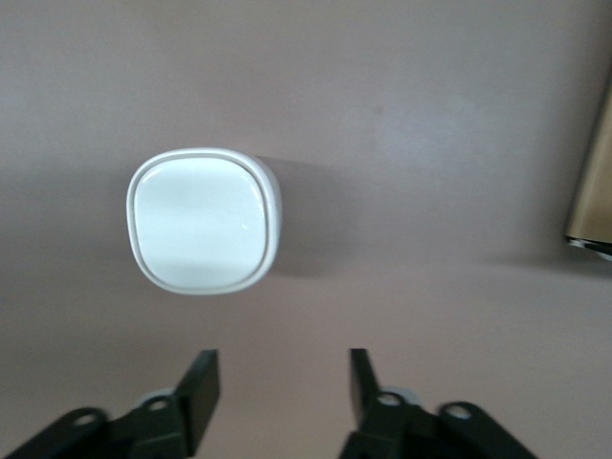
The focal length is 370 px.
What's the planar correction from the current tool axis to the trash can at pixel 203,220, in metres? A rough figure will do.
Left by 0.08 metres, up by 0.04 metres.

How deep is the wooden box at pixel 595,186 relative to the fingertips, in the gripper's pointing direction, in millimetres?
281 millimetres.

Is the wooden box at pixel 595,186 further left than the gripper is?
No.

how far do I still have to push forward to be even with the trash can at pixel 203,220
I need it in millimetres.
173 millimetres.

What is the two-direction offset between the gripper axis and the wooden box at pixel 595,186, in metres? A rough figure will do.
Right by 0.34 metres, up by 0.07 metres.

